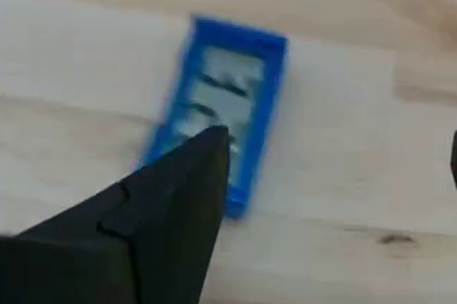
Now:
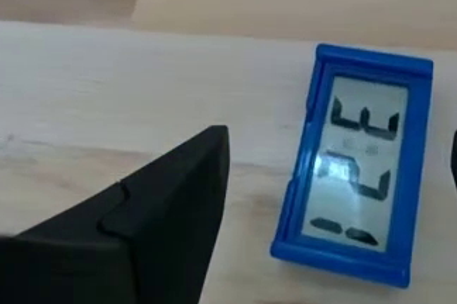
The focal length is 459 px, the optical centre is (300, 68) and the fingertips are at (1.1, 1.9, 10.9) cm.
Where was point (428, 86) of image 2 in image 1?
[280, 59]
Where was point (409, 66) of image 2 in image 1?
[270, 41]
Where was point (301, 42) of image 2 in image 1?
[178, 16]
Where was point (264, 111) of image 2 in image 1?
[137, 69]
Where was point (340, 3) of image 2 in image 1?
out of view
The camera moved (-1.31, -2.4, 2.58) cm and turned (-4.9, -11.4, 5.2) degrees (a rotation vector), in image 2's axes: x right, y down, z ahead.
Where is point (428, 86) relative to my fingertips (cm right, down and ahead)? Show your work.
In image 1: (280, 59)
Lens distortion: small
Corrected for the turn = (280, 59) rotated by (4.9, 11.4, -5.2) degrees = (369, 17)
Parallax in y = 17 - 86 = -69 px
Pixels from centre = 17 - 68 = -51 px
Depth = (focal length · move down - pixels from centre · move ahead) / parallax = (459 · (-2.4) - (-51) · 2.58) / (-69) = (-1101.6 - (-131.58)) / (-69) = -970.02 / (-69) = 14.1 cm
Right of the camera = (x - centre x) · depth / focal length = (428 - 300) · 14.1 / 459 = 3.9 cm
Down from the camera = (y - centre y) · depth / focal length = (86 - 68) · 14.1 / 459 = 0.6 cm
Offset = (right, down, depth) - fingertips = (3.9, 0.6, 14.1) - (1.1, 1.9, 10.9) = (2.8, -1.3, 3.2) cm
Would the fingertips close on that exact spot? no
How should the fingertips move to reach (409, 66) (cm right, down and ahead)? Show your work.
In image 1: (270, 41)
Lens distortion: small
Corrected for the turn = (270, 41) rotated by (4.9, 11.4, -5.2) degrees = (358, 0)
Parallax in y = 0 - 66 = -66 px
Pixels from centre = 0 - 68 = -68 px
Depth = (focal length · move down - pixels from centre · move ahead) / parallax = (459 · (-2.4) - (-68) · 2.58) / (-66) = (-1101.6 - (-175.44)) / (-66) = -926.16 / (-66) = 14.0 cm
Right of the camera = (x - centre x) · depth / focal length = (409 - 300) · 14.0 / 459 = 3.3 cm
Down from the camera = (y - centre y) · depth / focal length = (66 - 68) · 14.0 / 459 = -0.1 cm
Offset = (right, down, depth) - fingertips = (3.3, -0.1, 14.0) - (1.1, 1.9, 10.9) = (2.2, -2.0, 3.1) cm
Would the fingertips close on that exact spot? no
